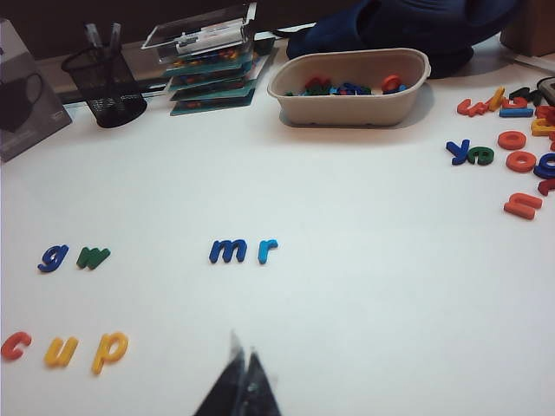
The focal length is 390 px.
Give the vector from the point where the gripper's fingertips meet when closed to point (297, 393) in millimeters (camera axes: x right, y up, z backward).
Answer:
(19, -88, -169)

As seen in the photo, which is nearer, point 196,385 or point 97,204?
point 196,385

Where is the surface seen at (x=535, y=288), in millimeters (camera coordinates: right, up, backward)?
(180, -58, -282)

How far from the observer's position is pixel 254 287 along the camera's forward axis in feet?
1.102

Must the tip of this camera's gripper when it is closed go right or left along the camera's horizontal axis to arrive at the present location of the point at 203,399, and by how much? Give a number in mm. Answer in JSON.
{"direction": "left", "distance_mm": 46}

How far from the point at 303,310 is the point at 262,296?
3.9cm

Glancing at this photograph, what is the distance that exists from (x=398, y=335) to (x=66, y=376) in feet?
0.849

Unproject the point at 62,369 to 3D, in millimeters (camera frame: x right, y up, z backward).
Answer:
(-178, -131, -319)

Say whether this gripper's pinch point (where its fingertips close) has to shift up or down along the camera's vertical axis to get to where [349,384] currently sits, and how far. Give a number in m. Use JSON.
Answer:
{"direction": "down", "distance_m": 0.080}

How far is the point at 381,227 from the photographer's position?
0.353 m

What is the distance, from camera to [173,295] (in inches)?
13.77

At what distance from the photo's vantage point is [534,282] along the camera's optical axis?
285 millimetres

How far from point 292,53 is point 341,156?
0.837 feet

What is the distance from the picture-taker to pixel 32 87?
600 mm

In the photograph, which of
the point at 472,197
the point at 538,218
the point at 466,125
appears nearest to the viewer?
the point at 538,218

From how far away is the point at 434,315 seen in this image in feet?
0.929

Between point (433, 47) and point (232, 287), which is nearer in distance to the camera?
point (232, 287)

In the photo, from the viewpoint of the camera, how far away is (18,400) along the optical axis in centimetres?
30.6

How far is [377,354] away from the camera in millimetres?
272

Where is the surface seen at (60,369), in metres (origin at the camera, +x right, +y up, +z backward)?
(-0.179, -0.131, -0.319)

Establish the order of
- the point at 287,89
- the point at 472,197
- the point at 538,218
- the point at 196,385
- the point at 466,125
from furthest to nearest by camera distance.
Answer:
the point at 287,89 → the point at 466,125 → the point at 472,197 → the point at 538,218 → the point at 196,385

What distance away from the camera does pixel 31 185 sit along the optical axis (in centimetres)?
54.6

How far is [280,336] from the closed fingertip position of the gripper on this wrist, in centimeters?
21.1

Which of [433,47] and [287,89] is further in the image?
[287,89]

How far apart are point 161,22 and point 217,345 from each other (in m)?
0.624

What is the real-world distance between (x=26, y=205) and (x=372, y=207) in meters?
0.436

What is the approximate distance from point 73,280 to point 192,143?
0.228 metres
